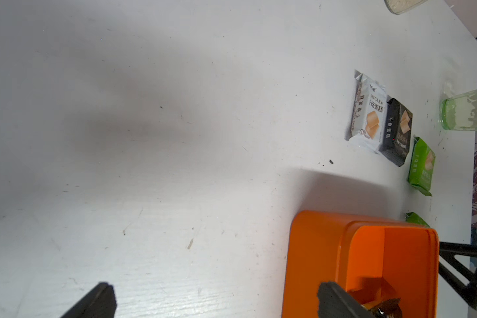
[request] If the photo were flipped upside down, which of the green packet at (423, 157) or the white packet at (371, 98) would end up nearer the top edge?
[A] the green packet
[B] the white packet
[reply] [A]
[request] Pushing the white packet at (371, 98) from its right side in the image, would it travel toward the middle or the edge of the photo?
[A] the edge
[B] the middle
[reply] [B]
